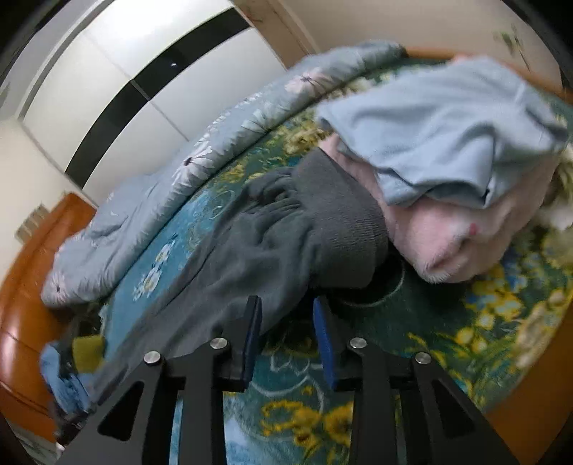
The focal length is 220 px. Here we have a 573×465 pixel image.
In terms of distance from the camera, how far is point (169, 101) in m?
1.268

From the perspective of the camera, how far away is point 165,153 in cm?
150.9

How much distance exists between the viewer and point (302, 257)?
6.33 inches

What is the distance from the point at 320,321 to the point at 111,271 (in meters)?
0.886

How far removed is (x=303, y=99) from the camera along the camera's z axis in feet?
1.715

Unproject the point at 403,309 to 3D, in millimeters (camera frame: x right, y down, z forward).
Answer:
(96, 52, 157)

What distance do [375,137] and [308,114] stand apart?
17.15 inches

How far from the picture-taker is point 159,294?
41.7cm

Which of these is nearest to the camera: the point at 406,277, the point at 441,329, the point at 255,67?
the point at 441,329

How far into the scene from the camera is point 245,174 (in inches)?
18.92

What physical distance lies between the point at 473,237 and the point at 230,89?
1.875 meters

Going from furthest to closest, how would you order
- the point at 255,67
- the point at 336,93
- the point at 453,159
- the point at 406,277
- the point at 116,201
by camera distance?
the point at 255,67, the point at 116,201, the point at 336,93, the point at 406,277, the point at 453,159

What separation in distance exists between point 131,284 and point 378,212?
71.7cm

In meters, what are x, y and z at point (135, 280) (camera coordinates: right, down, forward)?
(-0.471, 0.106, 0.571)

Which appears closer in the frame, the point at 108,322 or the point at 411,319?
the point at 411,319

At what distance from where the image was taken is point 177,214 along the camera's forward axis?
623mm

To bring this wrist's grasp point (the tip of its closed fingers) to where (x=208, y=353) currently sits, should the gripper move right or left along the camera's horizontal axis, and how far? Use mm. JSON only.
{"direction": "left", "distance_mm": 29}

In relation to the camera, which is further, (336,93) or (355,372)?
(336,93)

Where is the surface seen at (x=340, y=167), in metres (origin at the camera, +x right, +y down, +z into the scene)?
(0.050, -0.071, 0.187)

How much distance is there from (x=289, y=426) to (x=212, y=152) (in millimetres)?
640

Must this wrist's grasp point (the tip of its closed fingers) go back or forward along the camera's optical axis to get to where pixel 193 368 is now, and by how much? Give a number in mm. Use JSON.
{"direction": "back", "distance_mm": 68}

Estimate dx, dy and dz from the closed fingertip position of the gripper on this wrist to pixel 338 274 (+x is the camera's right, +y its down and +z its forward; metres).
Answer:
(0.038, -0.016, 0.028)

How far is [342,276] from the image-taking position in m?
0.159

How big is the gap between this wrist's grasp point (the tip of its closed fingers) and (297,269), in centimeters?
3.8

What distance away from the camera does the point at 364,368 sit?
0.203 ft

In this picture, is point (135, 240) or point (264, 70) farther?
point (264, 70)

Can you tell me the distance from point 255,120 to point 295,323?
0.558 m
